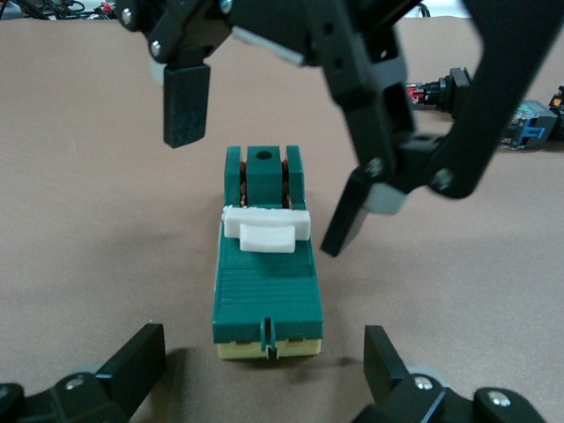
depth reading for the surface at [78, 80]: 39 centimetres
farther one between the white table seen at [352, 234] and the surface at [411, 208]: not visible
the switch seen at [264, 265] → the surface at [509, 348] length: 12 centimetres
